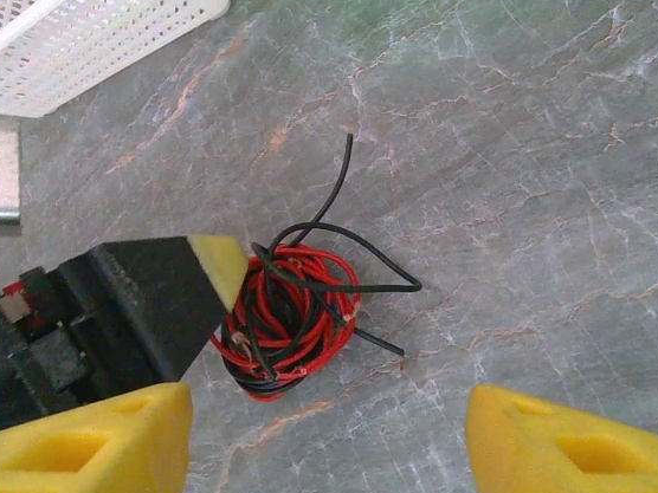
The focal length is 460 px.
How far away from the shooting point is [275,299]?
0.858 ft

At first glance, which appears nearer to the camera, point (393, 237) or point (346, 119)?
point (393, 237)

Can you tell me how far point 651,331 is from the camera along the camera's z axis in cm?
18.3

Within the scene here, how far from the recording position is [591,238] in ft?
0.656

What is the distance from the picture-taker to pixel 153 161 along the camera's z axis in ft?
1.215

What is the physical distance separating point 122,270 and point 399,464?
0.157m

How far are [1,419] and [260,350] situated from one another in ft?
0.358

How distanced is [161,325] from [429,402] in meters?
0.130

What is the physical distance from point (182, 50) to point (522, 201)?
302mm

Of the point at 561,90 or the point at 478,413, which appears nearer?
the point at 478,413

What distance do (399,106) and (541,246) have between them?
11.1 cm

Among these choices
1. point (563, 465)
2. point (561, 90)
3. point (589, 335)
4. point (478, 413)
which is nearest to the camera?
point (563, 465)

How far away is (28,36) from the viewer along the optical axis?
1.033 feet

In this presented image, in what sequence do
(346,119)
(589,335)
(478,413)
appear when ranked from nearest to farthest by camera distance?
(478,413) < (589,335) < (346,119)

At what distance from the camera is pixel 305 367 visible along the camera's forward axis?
23.3 cm

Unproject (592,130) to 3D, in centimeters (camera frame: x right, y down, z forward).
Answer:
(11.9, -5.3, 20.7)

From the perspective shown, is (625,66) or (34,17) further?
(34,17)

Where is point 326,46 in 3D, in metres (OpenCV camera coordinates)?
(-0.002, -0.131, 0.298)

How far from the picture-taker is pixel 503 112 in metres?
0.230

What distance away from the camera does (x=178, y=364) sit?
176 millimetres

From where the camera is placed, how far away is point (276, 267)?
0.237 meters

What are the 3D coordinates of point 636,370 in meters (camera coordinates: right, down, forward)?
(0.122, 0.049, 0.184)

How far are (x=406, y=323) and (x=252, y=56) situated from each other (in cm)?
22.4
